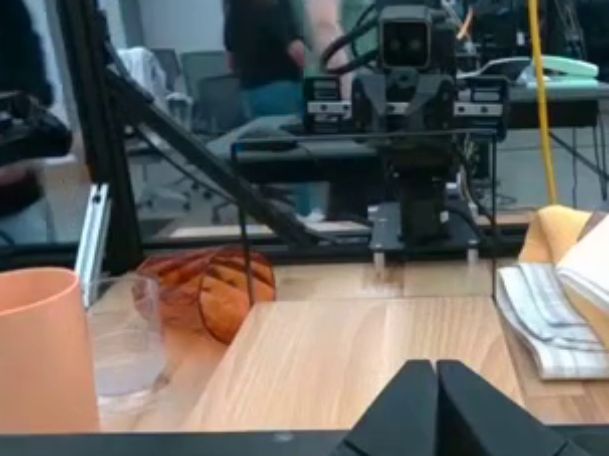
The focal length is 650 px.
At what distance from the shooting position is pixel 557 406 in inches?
17.07

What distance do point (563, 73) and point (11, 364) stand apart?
1072 millimetres

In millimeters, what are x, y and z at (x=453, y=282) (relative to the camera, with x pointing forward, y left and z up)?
(677, -158, -57)

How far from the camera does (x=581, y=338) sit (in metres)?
0.485

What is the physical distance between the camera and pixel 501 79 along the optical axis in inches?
22.24

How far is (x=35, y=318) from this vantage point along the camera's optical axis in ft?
1.178

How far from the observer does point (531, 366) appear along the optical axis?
48.5 cm

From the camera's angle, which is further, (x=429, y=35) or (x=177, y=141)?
(x=177, y=141)

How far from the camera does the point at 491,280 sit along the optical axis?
2.185 feet

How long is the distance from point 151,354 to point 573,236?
39.1 cm

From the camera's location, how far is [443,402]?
0.286ft

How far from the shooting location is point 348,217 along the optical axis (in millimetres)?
933

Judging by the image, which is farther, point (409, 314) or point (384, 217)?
point (384, 217)

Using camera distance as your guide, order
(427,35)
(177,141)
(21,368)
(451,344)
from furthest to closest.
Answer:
(177,141) → (427,35) → (451,344) → (21,368)

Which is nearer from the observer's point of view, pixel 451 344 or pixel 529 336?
pixel 451 344

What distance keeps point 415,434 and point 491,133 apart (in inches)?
21.28

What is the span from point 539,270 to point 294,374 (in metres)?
0.296

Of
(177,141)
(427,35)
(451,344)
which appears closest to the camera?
(451,344)

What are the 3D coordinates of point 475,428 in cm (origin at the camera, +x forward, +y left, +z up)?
(7.7, -2.1, -2.5)

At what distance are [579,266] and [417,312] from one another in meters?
0.129

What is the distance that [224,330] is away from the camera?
0.567 meters

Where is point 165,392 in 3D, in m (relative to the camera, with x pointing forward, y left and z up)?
(0.513, 0.105, -0.128)

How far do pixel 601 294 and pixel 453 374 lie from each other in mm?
388
